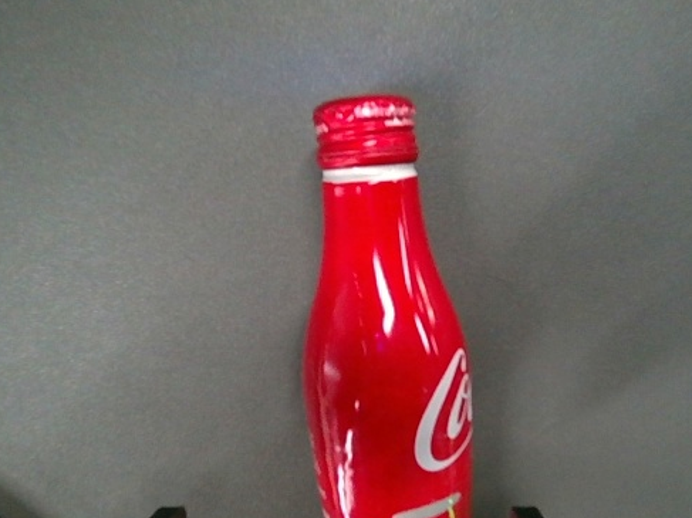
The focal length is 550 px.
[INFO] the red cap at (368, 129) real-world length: 1 inch
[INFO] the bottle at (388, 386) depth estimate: 6 inches
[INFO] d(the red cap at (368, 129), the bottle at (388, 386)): 3 inches
